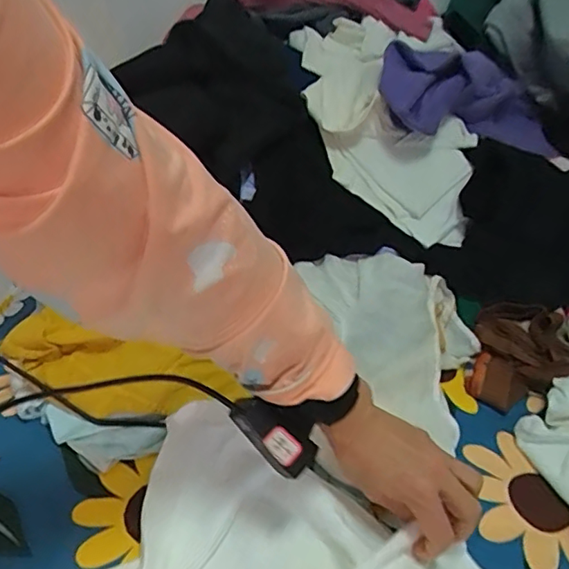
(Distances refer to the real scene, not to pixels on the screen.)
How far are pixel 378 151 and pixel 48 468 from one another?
569 millimetres

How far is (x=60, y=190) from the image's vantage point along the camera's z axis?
0.765 feet

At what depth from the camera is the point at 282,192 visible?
2.168 ft

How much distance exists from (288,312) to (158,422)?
265 mm

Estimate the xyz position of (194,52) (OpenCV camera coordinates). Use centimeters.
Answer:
(-11.0, -28.5, 66.6)

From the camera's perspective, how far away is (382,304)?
649mm

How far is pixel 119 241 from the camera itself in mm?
279

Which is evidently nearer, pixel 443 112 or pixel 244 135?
pixel 244 135

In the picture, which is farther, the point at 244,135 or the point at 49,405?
the point at 244,135

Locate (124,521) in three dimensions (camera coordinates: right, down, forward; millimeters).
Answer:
(-145, 215, 491)

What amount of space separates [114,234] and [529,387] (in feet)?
1.82

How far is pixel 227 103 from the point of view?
679 millimetres

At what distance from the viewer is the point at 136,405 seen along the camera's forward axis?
56.5 centimetres

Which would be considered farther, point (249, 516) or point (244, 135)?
point (244, 135)

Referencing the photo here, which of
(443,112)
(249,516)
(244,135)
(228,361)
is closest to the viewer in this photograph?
(228,361)

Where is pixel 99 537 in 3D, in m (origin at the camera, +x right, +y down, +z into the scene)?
(-0.163, 0.223, 0.478)

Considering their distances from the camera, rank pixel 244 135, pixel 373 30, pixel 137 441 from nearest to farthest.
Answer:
1. pixel 137 441
2. pixel 244 135
3. pixel 373 30

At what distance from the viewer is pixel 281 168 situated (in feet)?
2.16

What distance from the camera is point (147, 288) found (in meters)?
0.30

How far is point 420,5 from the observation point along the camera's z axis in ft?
3.30

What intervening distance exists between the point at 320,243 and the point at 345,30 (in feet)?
1.35

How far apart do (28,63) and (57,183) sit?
48 mm

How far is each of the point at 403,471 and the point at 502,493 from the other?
0.620ft
